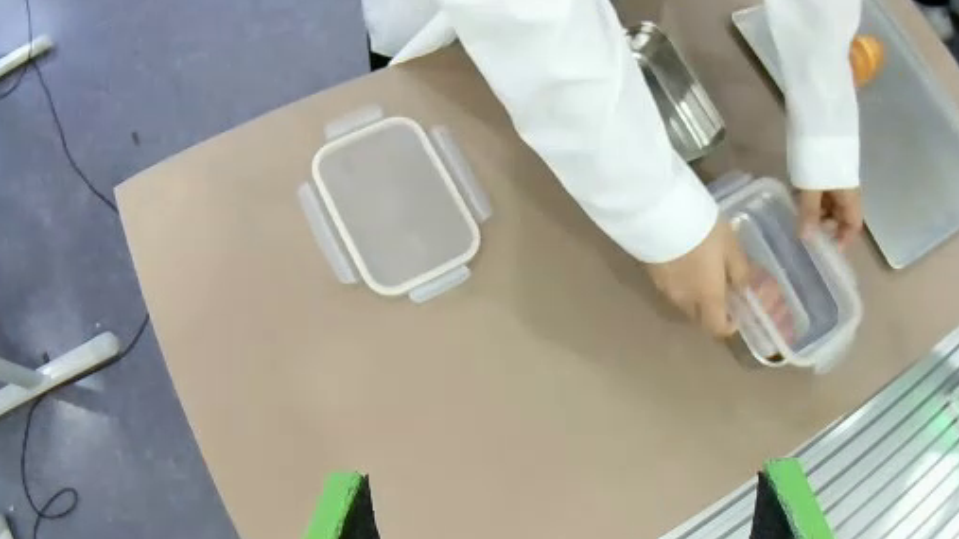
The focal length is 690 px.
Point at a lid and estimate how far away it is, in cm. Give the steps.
Pixel: (403, 222)
Edges: (339, 232), (450, 176)
Apparent size = √((450 − 339)² + (232 − 176)²) = 124 px
Physical size ≈ 13.2 cm
Depth = focal length × physical size ÷ apparent size = 690 × 13.2 ÷ 124 = 73.5 cm
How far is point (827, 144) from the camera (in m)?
0.676
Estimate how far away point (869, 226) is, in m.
0.819
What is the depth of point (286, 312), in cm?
64.9
